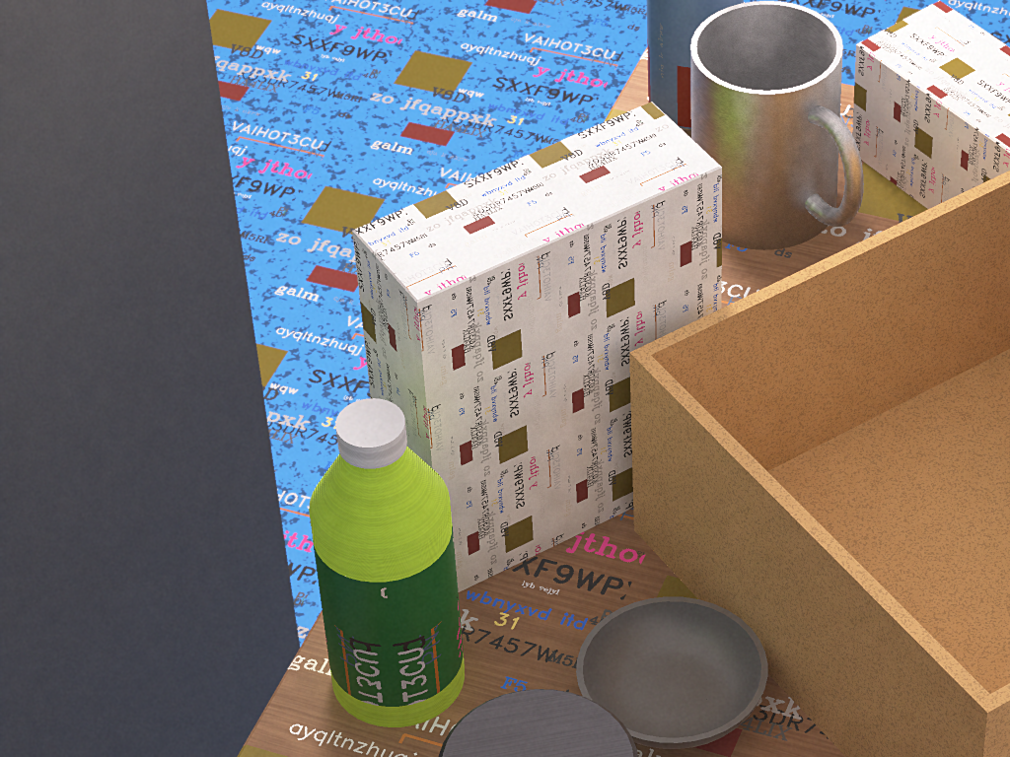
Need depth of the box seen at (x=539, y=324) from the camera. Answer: 1.36 m
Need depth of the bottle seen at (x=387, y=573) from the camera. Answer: 1.31 m
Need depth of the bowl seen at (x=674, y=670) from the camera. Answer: 1.40 m
